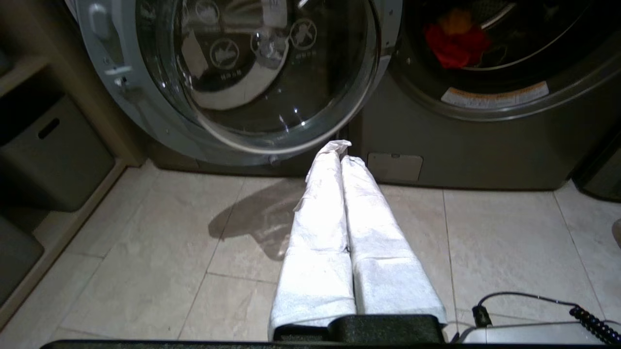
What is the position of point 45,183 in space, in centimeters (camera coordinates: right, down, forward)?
(-76.7, 1.1, 91.0)

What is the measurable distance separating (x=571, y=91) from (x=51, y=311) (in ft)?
4.762

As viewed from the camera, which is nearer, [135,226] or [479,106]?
[479,106]

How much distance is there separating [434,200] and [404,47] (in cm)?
49.8

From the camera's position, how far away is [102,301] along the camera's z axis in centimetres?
87.7

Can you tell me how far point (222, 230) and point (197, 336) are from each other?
31.3 cm

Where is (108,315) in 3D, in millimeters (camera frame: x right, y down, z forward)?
(-547, 369, 852)

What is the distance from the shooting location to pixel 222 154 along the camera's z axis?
25.68 inches

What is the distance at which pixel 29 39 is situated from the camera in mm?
800

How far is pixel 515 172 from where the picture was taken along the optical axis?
3.012 ft

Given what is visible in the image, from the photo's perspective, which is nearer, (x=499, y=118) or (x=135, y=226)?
(x=499, y=118)

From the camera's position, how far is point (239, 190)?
110.3cm

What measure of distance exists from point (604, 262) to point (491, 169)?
14.42 inches

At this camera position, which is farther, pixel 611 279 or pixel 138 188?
pixel 138 188

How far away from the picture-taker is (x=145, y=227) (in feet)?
3.374

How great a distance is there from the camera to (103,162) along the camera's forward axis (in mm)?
1087

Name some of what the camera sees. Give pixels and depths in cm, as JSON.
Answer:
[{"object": "tiled floor", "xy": [160, 252], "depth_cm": 96.6}]

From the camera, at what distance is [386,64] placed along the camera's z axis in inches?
26.40
